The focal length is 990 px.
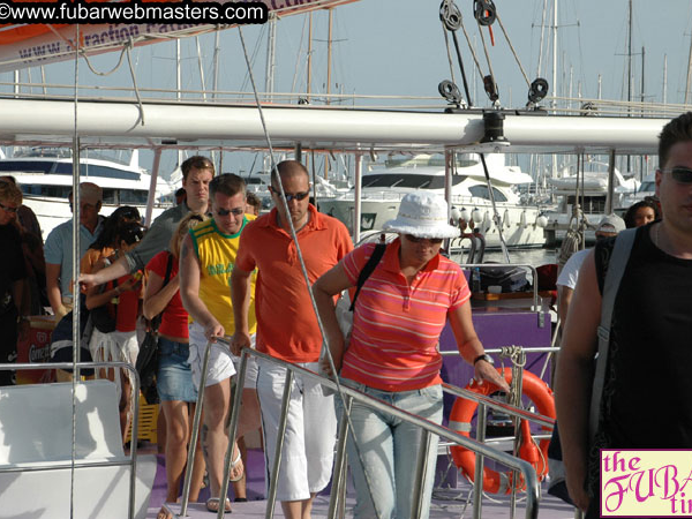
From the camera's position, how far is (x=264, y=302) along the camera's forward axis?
481 cm

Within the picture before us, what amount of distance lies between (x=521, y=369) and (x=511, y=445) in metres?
1.07

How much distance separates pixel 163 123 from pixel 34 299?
6.45 ft

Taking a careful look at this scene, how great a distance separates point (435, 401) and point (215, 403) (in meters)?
1.54

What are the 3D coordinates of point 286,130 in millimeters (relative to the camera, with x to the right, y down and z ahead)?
(-397, -860, 6607)

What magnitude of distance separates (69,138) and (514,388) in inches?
177

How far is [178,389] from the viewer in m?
5.56

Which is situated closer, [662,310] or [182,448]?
[662,310]

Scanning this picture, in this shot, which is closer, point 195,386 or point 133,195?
point 195,386

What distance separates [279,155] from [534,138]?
6746 mm

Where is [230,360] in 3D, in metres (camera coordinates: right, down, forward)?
(-0.62, 0.54, 5.27)

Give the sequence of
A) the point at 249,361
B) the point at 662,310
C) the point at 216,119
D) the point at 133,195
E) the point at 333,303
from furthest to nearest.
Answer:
the point at 133,195, the point at 216,119, the point at 249,361, the point at 333,303, the point at 662,310

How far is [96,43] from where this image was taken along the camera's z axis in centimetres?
645

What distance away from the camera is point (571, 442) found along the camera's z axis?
8.37 ft

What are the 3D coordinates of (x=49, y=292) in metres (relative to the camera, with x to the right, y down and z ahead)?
(-2.07, 0.23, 6.88)

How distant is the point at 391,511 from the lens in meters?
4.07

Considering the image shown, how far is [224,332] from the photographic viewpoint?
202 inches

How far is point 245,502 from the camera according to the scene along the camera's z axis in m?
5.64

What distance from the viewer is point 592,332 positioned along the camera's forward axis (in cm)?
255

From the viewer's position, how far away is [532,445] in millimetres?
5052

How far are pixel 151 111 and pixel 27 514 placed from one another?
111 inches

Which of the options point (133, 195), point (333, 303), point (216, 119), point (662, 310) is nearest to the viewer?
point (662, 310)

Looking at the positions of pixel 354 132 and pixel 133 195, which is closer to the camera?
pixel 354 132
